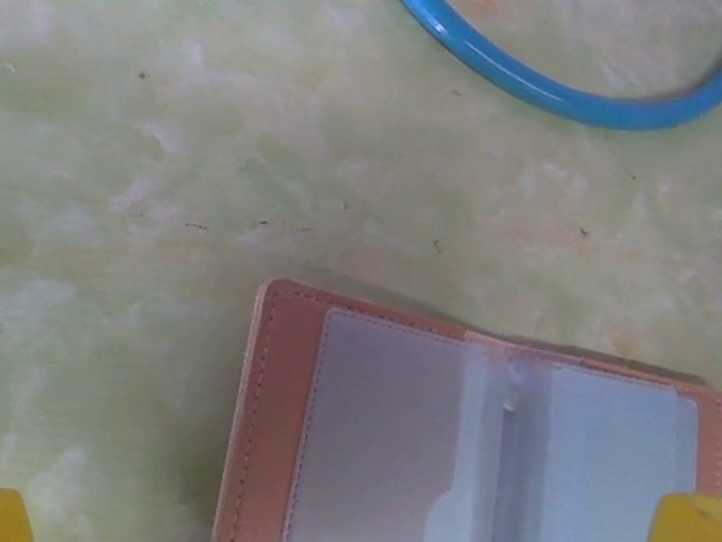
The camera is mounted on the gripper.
Do you think the surface at (711,423) or the surface at (100,65) is closer to the camera?
[A] the surface at (100,65)
[B] the surface at (711,423)
A
From the camera's point of view, how much farther is the surface at (608,361) than the surface at (406,374)?
[A] 8 cm
[B] 4 cm
B
What's the camera depth reading for the surface at (535,472)?
[A] 10 cm
[B] 17 cm
B
Guess how far the surface at (423,89) is from the lens.
[A] 19 cm
[B] 38 cm
[C] 76 cm
[D] 154 cm
A
Quick one: depth of the surface at (481,332)?
[A] 6 cm
[B] 18 cm
[C] 10 cm
B
